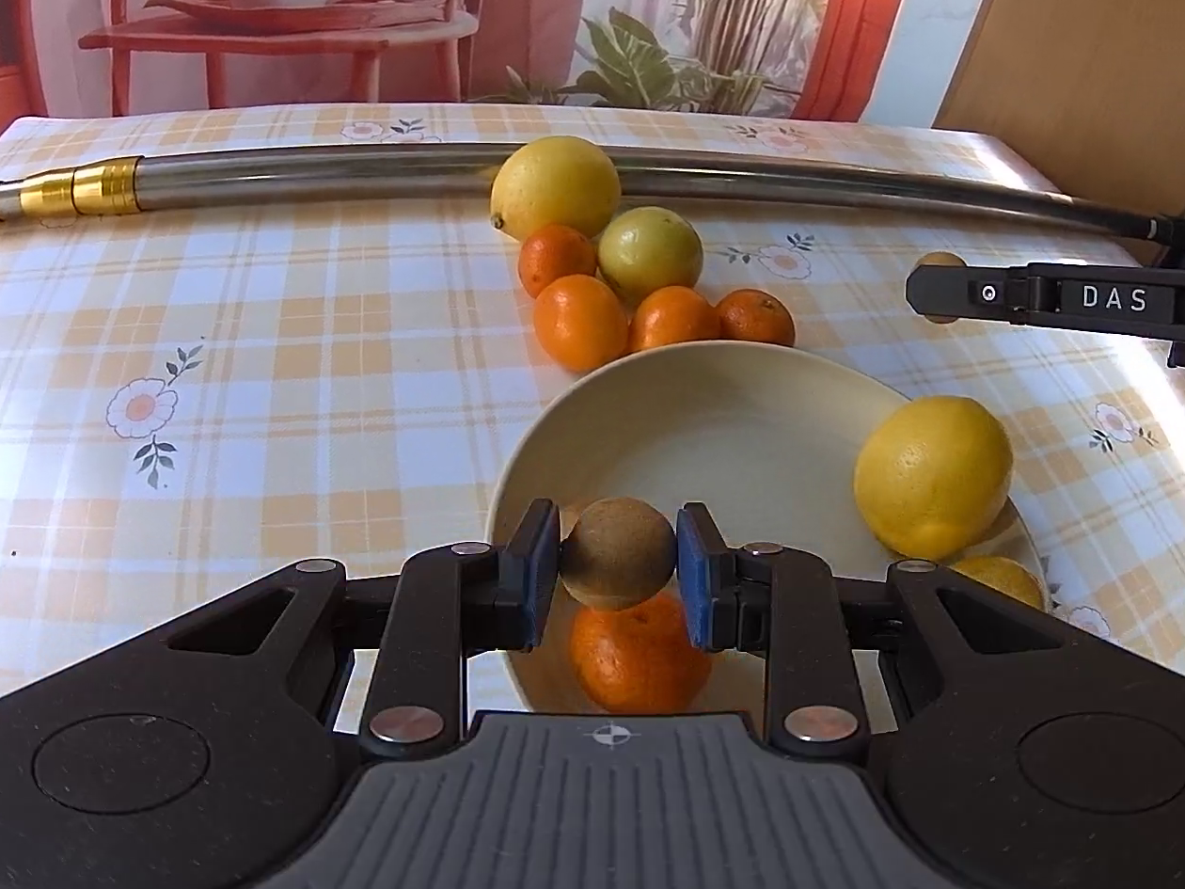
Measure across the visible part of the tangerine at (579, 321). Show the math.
Real size ≈ 3.5 cm
Edges: (538, 341), (620, 303)
Size in the image = sqrt((620 - 538)^2 + (341 - 303)^2) = 90 px
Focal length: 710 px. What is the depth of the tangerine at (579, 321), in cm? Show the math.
Depth = focal length * real size / size in the image = 710 * 3.5 / 90 = 27.6 cm
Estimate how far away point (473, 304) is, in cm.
30.6
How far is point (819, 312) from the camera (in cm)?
34.7
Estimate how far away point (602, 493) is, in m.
0.237
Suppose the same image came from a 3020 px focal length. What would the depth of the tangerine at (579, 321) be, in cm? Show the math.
Depth = focal length * real size / size in the image = 3020 * 3.5 / 90 = 117.4 cm
